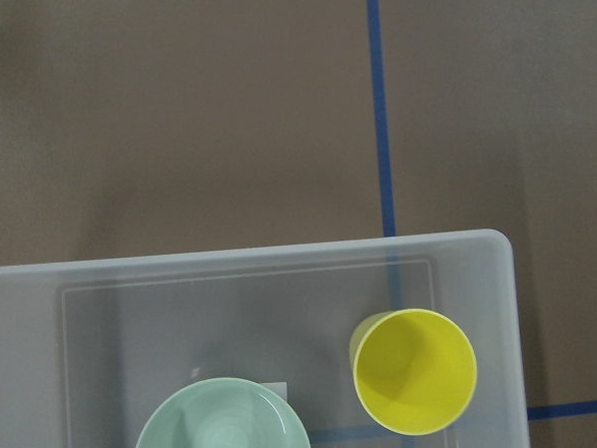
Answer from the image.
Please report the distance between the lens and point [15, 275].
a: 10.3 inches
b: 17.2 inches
a: 10.3 inches
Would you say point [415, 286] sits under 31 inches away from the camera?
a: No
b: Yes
b: Yes
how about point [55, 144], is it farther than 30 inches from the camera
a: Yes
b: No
b: No
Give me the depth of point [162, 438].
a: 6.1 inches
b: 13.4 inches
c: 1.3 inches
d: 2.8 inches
b: 13.4 inches
